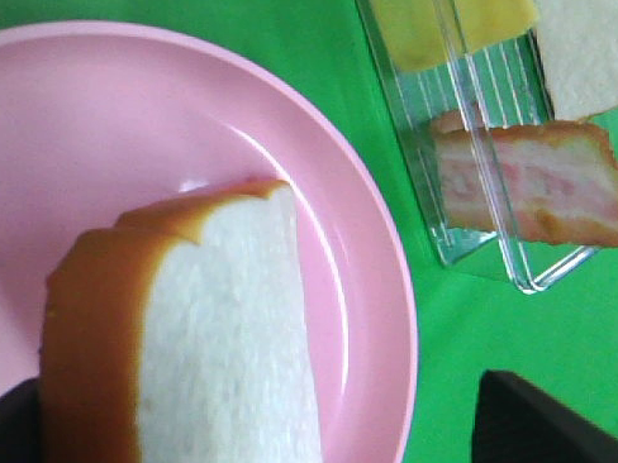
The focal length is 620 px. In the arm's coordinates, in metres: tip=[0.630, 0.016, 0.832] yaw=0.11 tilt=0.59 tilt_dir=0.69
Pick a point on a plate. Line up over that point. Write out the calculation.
Plate: at (12, 139)
Where the gripper would land: (115, 333)
Gap right in the image ≈ -0.032 m
Gap up in the image ≈ 0.060 m
Image right, in the arm's axes = (cos(yaw), sin(yaw)) = (cos(0.11), sin(0.11)) = (0.994, 0.110)
Image up, in the arm's axes = (-sin(yaw), cos(yaw)) = (-0.110, 0.994)
Move = gap right × image right + gap up × image up = -0.032 × (0.994, 0.110) + 0.060 × (-0.110, 0.994) = (-0.038, 0.056) m
New position = tip + move = (0.630, 0.016) + (-0.038, 0.056) = (0.592, 0.072) m
Distance to move = √((-0.038)² + 0.056²) = 0.068 m
Already lined up (within 0.02 m)? 0.068 ≥ 0.02, so no
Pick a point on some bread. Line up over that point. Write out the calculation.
Bread: at (605, 29)
Where the gripper would land: (115, 333)
Gap right in the image ≈ 0.213 m
Gap up in the image ≈ 0.125 m
Image right, in the arm's axes = (cos(yaw), sin(yaw)) = (cos(0.11), sin(0.11)) = (0.994, 0.110)
Image up, in the arm's axes = (-sin(yaw), cos(yaw)) = (-0.110, 0.994)
Move = gap right × image right + gap up × image up = 0.213 × (0.994, 0.110) + 0.125 × (-0.110, 0.994) = (0.198, 0.148) m
New position = tip + move = (0.630, 0.016) + (0.198, 0.148) = (0.828, 0.164) m
Distance to move = √(0.198² + 0.148²) = 0.247 m
Already lined up (within 0.02 m)? 0.247 ≥ 0.02, so no
